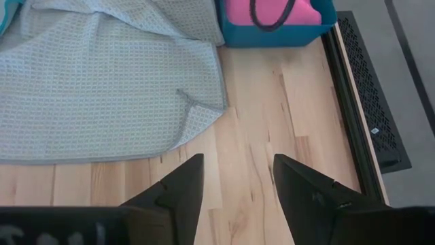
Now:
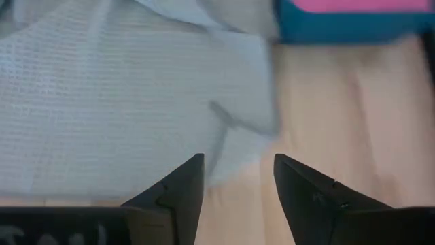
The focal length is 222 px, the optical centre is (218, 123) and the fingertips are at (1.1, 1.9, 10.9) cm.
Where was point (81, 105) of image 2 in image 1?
[79, 95]
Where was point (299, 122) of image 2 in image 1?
[241, 101]
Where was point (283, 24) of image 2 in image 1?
[224, 34]
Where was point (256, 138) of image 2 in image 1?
[210, 112]
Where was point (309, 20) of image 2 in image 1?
[240, 31]
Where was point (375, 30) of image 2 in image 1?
[288, 38]
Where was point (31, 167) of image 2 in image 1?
[43, 140]
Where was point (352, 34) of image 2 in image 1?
[273, 41]
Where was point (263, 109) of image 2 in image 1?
[214, 92]
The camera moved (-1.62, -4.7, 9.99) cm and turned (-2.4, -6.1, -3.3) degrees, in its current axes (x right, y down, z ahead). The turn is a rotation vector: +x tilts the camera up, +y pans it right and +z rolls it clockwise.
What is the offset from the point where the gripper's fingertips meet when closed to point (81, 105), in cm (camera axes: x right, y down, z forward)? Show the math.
Match in image 1: (79, 95)
Lens distortion: small
Corrected for the turn = (79, 95) rotated by (2.4, 6.1, 3.3) degrees = (111, 80)
Disparity in x = 111 − 81 = 30 px
Pixels from centre = 111 − 218 = -107 px
Depth = (focal length × move right − pixels from centre × move ahead) / disparity = (222 × (-1.62) − (-107) × 9.99) / 30 = (-359.64 − (-1068.93)) / 30 = 709.29 / 30 = 23.6 cm
Right of the camera ≈ -14.7 cm
Down from the camera ≈ -2.0 cm
Offset = (right, down, depth) − fingertips = (-14.7, -2.0, 23.6) − (1.1, 1.9, 10.9) = (-15.8, -3.9, 12.7) cm
If I closed now, would that point be between the fingertips? no
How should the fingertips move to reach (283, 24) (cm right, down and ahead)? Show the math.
Match in image 1: (224, 34)
Lens distortion: small
Corrected for the turn = (224, 34) rotated by (2.4, 6.1, 3.3) degrees = (254, 23)
Disparity in x = 254 − 283 = -29 px
Pixels from centre = 254 − 218 = 36 px
Depth = (focal length × move right − pixels from centre × move ahead) / disparity = (222 × (-1.62) − 36 × 9.99) / (-29) = (-359.64 − 359.64) / (-29) = -719.28 / (-29) = 24.8 cm
Right of the camera = (x − centre x) × depth / focal length = (283 − 218) × 24.8 / 222 = 7.3 cm
Down from the camera = (y − centre y) × depth / focal length = (24 − 123) × 24.8 / 222 = -11.1 cm
Offset = (right, down, depth) − fingertips = (7.3, -11.1, 24.8) − (1.1, 1.9, 10.9) = (6.2, -13.0, 13.9) cm
If I closed now, would that point be between the fingertips? no
